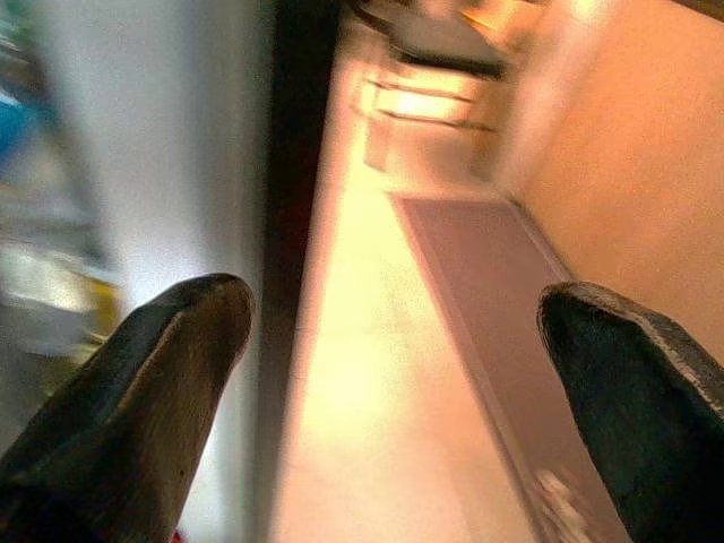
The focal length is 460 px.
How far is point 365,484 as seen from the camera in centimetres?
82.9

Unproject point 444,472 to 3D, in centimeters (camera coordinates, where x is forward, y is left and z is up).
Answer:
(86.2, -15.4, -38.8)

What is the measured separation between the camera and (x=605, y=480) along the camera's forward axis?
0.249 ft

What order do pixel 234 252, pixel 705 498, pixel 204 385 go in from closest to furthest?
pixel 705 498, pixel 204 385, pixel 234 252

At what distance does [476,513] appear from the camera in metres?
0.829

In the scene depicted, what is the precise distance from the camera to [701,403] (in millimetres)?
59

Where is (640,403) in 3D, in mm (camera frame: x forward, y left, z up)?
(68, -41, -20)

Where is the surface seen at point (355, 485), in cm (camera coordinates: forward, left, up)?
(82.6, 1.1, -39.6)

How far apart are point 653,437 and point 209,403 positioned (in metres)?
0.071

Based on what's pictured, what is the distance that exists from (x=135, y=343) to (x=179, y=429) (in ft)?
0.048

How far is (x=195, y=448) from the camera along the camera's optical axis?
0.249 feet

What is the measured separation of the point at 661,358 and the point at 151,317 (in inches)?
2.99

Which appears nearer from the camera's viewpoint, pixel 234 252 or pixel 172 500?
pixel 172 500

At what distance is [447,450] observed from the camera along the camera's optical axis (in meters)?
0.888

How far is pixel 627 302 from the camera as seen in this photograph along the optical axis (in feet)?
0.255

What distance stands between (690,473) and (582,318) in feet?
0.098

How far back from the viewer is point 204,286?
8.4cm

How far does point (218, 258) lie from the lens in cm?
15.6

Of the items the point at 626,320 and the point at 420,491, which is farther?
the point at 420,491

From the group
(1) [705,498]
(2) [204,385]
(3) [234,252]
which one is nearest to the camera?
(1) [705,498]

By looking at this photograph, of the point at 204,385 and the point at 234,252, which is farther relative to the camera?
the point at 234,252

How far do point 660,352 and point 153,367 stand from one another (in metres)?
0.072

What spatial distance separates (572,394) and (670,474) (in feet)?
0.083
